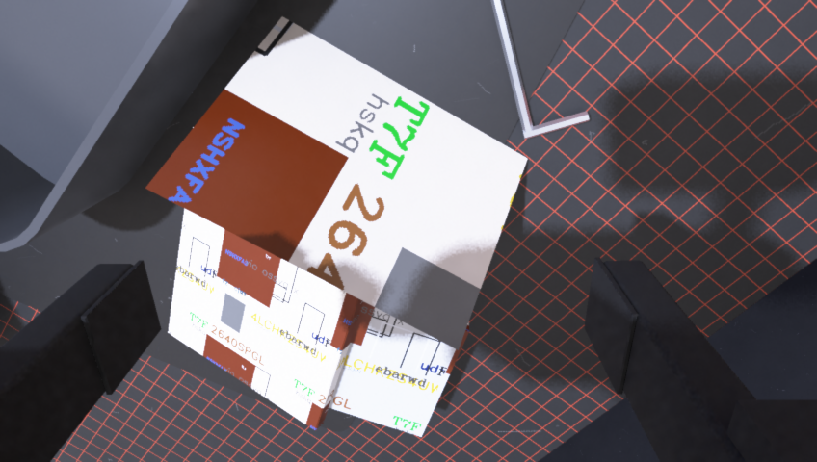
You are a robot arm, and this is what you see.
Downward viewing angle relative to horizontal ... 65 deg
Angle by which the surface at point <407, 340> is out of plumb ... 90 deg
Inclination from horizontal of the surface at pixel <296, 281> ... 20 deg
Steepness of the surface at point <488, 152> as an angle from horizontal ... 53 deg
